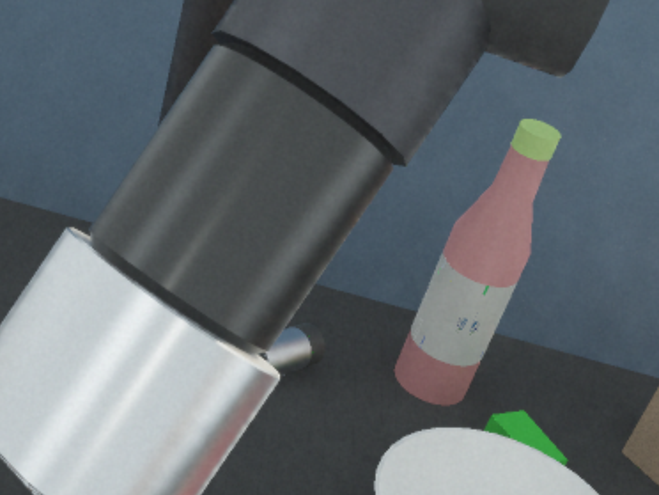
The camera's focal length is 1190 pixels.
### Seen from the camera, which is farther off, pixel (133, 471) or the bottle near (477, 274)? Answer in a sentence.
The bottle near (477, 274), it's more distant.

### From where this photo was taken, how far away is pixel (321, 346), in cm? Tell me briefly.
91.9 centimetres from the camera.

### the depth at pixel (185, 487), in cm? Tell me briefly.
Maybe 28.8 centimetres.

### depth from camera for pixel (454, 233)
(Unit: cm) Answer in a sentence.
Its depth is about 89.6 centimetres.

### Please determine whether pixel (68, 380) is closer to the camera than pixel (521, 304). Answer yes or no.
yes

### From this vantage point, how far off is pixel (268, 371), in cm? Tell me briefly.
Around 29.2 centimetres.

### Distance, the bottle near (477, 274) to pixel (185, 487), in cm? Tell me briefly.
approx 61.5 centimetres

